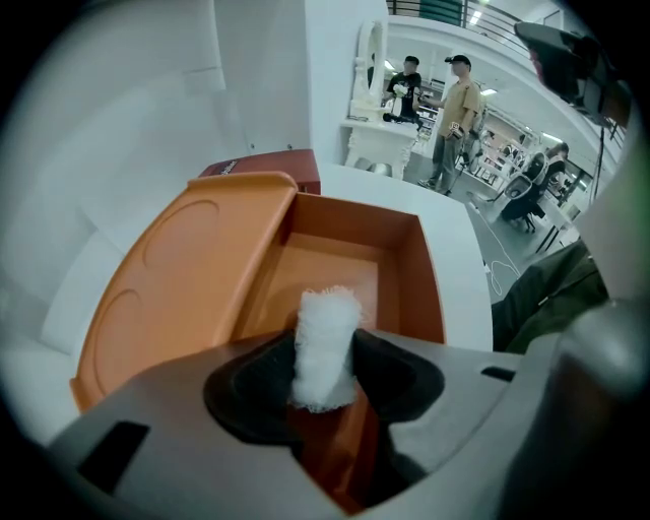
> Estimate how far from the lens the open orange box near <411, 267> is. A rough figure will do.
Approx. 13cm
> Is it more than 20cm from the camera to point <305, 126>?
Yes
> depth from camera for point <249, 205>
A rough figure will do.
Approx. 12cm
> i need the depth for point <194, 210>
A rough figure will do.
Approx. 12cm
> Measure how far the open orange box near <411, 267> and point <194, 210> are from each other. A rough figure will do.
Approx. 21cm
